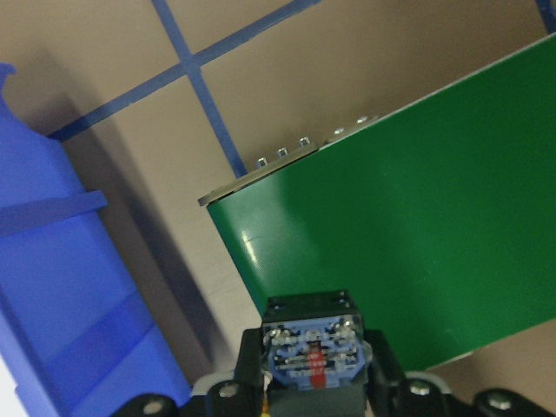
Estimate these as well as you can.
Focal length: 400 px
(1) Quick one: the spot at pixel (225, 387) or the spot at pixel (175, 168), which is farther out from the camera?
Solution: The spot at pixel (175, 168)
